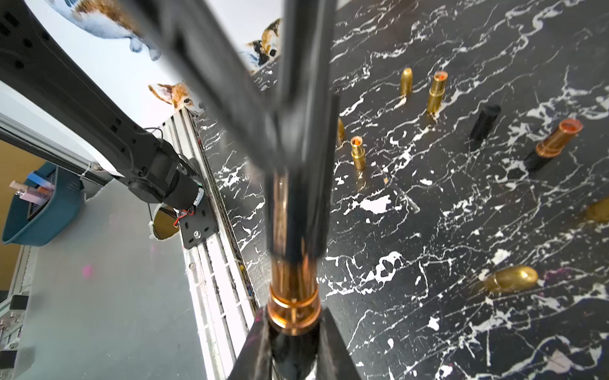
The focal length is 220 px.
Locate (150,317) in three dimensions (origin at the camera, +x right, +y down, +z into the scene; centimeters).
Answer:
(-26.6, 20.5, 36.3)

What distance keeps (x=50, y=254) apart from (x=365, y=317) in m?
0.775

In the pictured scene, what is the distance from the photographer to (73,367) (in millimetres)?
367

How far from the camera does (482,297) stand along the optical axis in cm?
24.4

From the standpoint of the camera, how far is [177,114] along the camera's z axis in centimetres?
61.7

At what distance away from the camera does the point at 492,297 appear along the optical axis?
24.2cm

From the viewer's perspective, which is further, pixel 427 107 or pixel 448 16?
pixel 448 16

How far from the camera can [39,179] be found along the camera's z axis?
23.12 inches

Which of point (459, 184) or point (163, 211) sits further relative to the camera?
point (163, 211)

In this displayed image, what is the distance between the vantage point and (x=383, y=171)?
1.130 feet

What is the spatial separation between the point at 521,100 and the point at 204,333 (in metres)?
0.561

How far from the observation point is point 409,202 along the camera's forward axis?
312 millimetres

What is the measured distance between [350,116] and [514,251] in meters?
0.293

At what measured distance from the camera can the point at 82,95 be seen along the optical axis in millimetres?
230

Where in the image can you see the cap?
(298, 218)

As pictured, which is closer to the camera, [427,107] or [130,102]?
[427,107]

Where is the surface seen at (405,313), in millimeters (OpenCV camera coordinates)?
(118, 136, 259)

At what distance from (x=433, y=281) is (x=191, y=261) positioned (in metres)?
0.376
